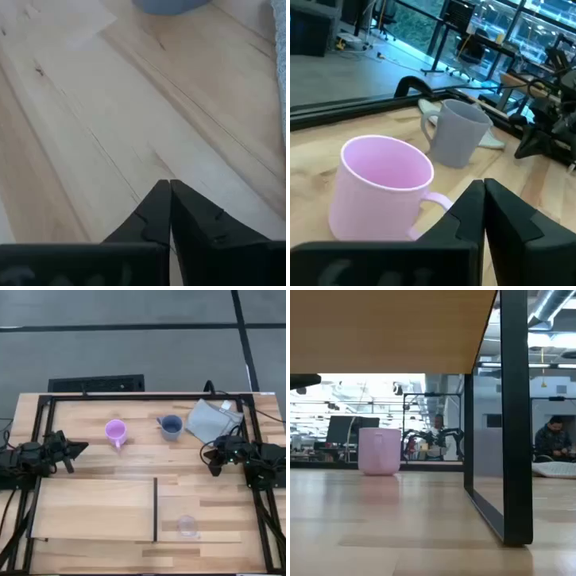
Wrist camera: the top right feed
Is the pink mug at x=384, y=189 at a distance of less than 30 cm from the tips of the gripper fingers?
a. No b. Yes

b.

